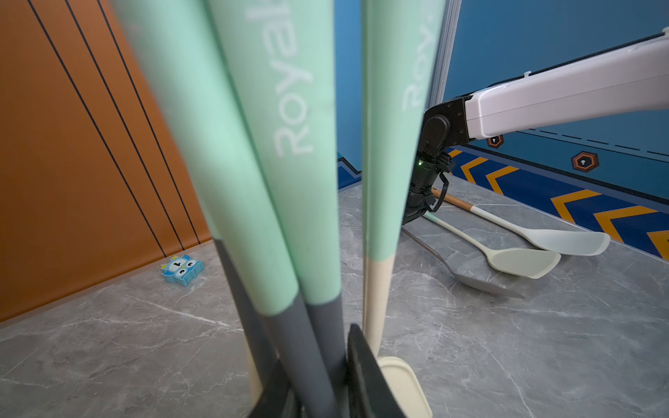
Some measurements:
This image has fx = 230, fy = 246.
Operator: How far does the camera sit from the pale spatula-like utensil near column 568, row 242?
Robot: Roughly 47.6 cm
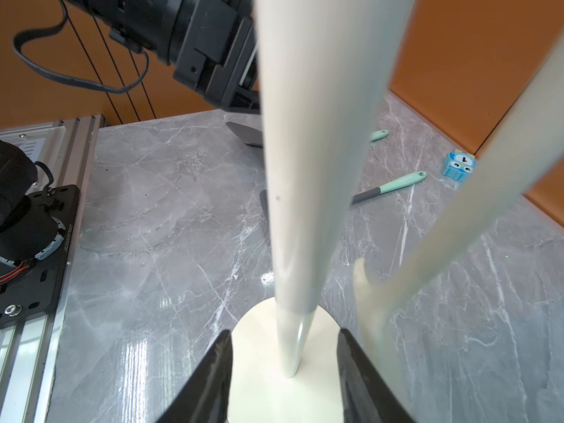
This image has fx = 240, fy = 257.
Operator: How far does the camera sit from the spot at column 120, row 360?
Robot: Roughly 25.5 cm
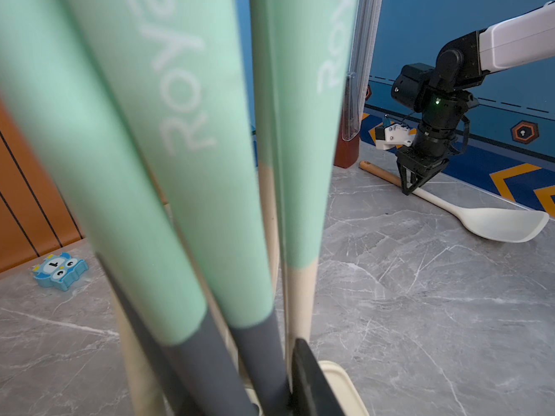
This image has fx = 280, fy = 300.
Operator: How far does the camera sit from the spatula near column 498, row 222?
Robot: Roughly 54.2 cm
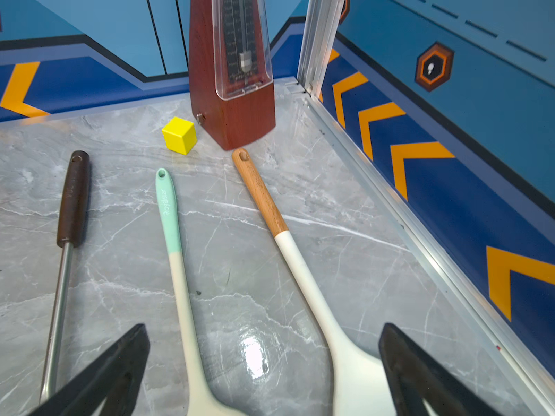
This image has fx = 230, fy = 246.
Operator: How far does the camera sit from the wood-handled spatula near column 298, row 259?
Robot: Roughly 22.6 cm
